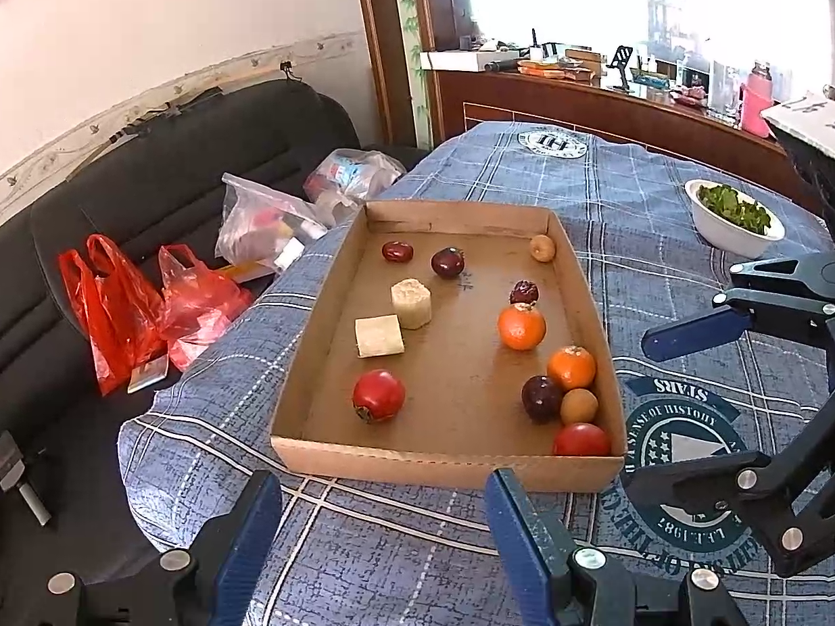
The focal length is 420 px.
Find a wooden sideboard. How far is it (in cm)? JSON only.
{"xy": [471, 98], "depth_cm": 102.8}
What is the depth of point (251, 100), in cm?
101.9
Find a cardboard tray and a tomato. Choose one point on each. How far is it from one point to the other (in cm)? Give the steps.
Cardboard tray: pixel (464, 424), depth ≈ 26.0 cm
Tomato: pixel (377, 391), depth ≈ 25.5 cm
Gap across the image ≈ 5.9 cm
Depth gap = 26.0 − 25.5 = 0.5 cm
Total distance = √(gap across the image² + depth gap²) = √(5.9² + 0.5²) = 5.9 cm
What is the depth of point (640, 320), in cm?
31.0
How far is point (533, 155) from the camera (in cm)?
57.5
